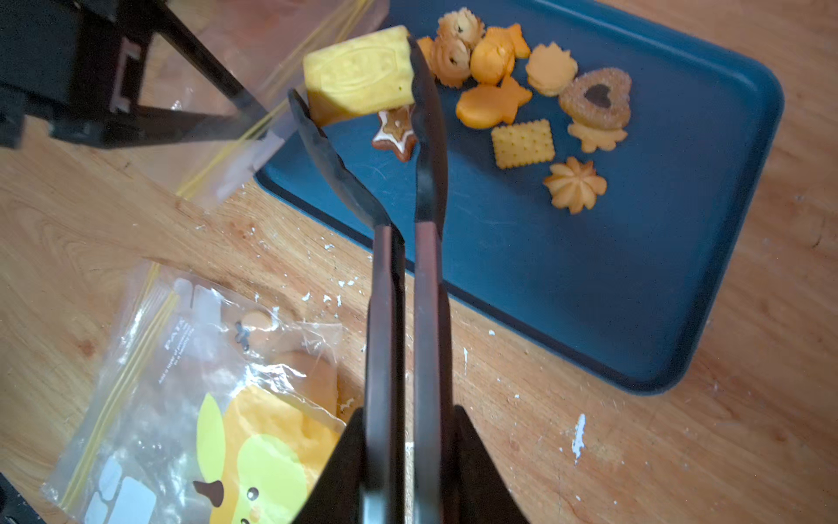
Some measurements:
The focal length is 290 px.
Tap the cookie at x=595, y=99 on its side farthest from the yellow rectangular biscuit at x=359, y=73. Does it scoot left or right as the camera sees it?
left

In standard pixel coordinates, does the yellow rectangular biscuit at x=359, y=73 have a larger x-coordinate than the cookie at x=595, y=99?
no

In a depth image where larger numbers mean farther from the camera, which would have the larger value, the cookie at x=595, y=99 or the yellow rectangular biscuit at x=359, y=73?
the cookie

